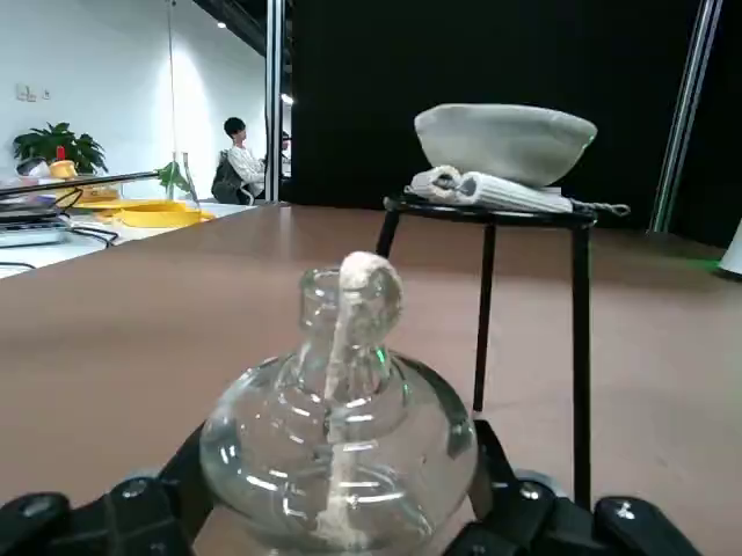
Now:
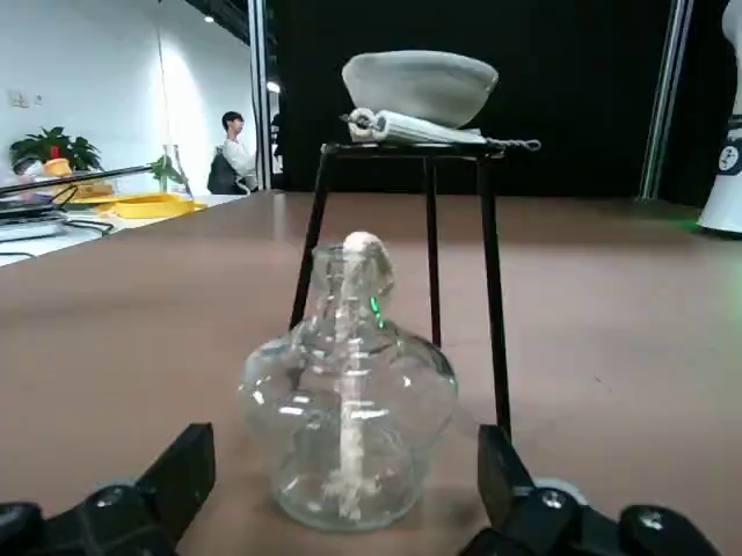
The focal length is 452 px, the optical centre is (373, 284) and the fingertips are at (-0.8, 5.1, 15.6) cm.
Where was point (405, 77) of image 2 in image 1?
[497, 133]
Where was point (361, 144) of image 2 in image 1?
[436, 206]
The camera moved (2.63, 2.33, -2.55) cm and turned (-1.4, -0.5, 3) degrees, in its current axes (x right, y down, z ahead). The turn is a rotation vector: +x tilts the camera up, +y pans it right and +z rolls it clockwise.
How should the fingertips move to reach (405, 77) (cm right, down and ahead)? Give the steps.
Match in image 1: (497, 133)
Lens distortion: small
Without the rotation = (497, 133) rotated by (1.4, 0.5, -3) degrees = (494, 114)
Disparity in x = 494 - 405 = 89 px
Pixels from centre = 494 - 373 = 121 px
Depth = (focal length × move right - pixels from centre × move ahead) / disparity = (452 × 2.63 - 121 × (-2.55)) / 89 = (1188.76 - (-308.55)) / 89 = 1497.31 / 89 = 16.8 cm
Right of the camera = (x - centre x) × depth / focal length = (405 - 373) × 16.8 / 452 = 1.2 cm
Down from the camera = (y - centre y) × depth / focal length = (77 - 284) × 16.8 / 452 = -7.7 cm
Offset = (right, down, depth) - fingertips = (1.2, -7.7, 16.8) - (-0.8, 5.1, 15.6) = (2.0, -12.8, 1.2) cm
Is that point where the fingertips would close? no
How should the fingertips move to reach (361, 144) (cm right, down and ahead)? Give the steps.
Match in image 1: (436, 206)
Lens distortion: small
Without the rotation = (436, 206) rotated by (1.4, 0.5, -3) degrees = (436, 191)
Disparity in x = 436 - 361 = 75 px
Pixels from centre = 436 - 373 = 63 px
Depth = (focal length × move right - pixels from centre × move ahead) / disparity = (452 × 2.63 - 63 × (-2.55)) / 75 = (1188.76 - (-160.65)) / 75 = 1349.41 / 75 = 18.0 cm
Right of the camera = (x - centre x) × depth / focal length = (361 - 373) × 18.0 / 452 = -0.5 cm
Down from the camera = (y - centre y) × depth / focal length = (144 - 284) × 18.0 / 452 = -5.6 cm
Offset = (right, down, depth) - fingertips = (-0.5, -5.6, 18.0) - (-0.8, 5.1, 15.6) = (0.3, -10.7, 2.4) cm
Is that point where the fingertips would close? no
